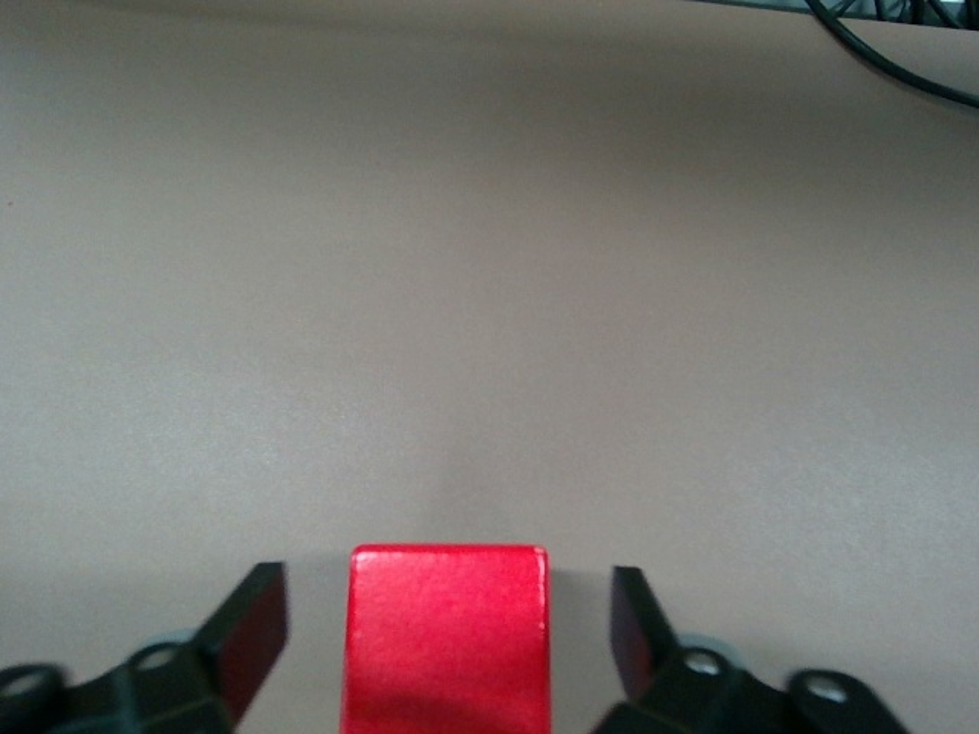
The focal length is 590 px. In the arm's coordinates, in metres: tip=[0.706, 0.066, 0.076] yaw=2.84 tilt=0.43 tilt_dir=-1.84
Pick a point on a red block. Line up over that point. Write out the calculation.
Red block: at (447, 620)
Where the gripper would land: (454, 585)
Gap right in the image: about -0.001 m
Gap up in the image: about -0.008 m
Image right, in the arm's axes = (cos(yaw), sin(yaw)) = (cos(2.84), sin(2.84)) = (-0.955, 0.297)
Image up, in the arm's axes = (-sin(yaw), cos(yaw)) = (-0.297, -0.955)
Move = gap right * image right + gap up * image up = -0.001 * (-0.955, 0.297) + (-0.008) * (-0.297, -0.955) = (0.003, 0.007) m
Goal = tip + move = (0.706, 0.066) + (0.003, 0.007) = (0.709, 0.073) m
Distance to move = sqrt(0.003^2 + 0.007^2) = 0.008 m
Lined up to begin with (within 0.02 m)? 0.008 < 0.02, so yes
